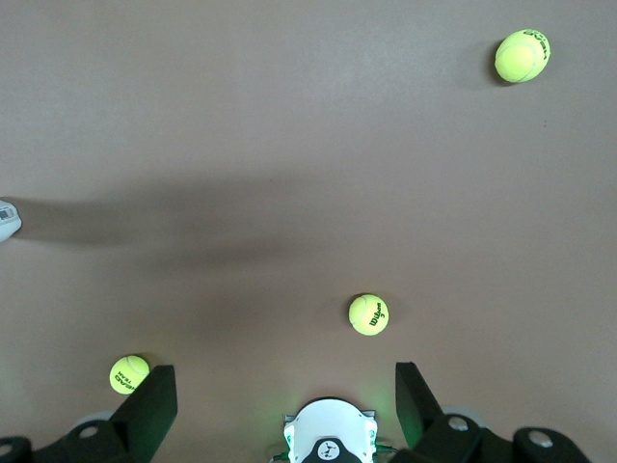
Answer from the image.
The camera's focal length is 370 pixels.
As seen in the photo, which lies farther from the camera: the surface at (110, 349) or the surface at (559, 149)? The surface at (110, 349).
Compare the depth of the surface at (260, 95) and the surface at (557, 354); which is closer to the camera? The surface at (260, 95).
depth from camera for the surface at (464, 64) 55.7 cm.
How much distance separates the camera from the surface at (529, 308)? 67.8 cm.
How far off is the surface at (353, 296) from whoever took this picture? 68.1 cm.
